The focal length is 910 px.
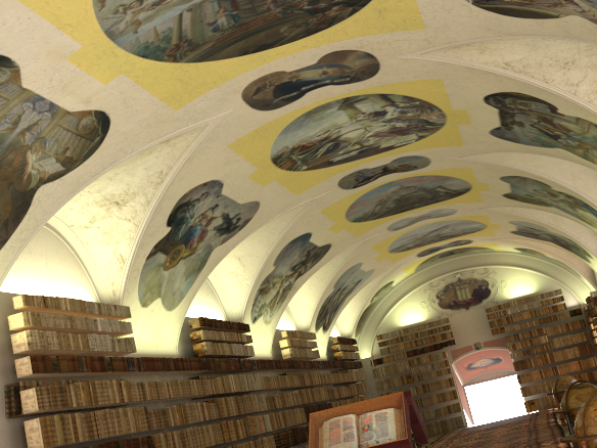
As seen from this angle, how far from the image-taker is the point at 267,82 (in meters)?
15.3

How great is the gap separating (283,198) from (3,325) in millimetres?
8894

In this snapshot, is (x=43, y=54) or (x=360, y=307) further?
(x=360, y=307)

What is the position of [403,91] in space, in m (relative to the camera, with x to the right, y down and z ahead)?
(1.98, -2.51, 17.14)

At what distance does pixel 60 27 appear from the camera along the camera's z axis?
36.6ft

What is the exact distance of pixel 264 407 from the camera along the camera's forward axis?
24.7 m

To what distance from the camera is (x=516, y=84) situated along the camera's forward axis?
52.8 feet

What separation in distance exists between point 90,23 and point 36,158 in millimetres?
2716

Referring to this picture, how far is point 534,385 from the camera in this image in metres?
39.5

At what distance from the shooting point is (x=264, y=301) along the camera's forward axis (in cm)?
2698

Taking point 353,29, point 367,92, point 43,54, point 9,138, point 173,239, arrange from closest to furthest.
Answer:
point 43,54 → point 9,138 → point 353,29 → point 367,92 → point 173,239

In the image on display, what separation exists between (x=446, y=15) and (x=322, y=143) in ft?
21.4

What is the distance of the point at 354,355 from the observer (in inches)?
1538

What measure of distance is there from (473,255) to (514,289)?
2395 millimetres

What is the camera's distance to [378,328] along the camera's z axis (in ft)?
139

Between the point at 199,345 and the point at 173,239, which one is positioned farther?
the point at 199,345

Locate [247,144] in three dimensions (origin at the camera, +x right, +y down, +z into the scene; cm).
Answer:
(-99, -155, 1772)

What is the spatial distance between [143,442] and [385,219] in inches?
559

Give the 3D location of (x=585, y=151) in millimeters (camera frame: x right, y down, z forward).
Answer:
(5981, -1505, 18976)

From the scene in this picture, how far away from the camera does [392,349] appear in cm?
4127

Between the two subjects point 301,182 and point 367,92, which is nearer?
point 367,92

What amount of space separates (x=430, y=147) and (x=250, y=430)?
8.40 metres

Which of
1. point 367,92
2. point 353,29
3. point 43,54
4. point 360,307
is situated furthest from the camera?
point 360,307
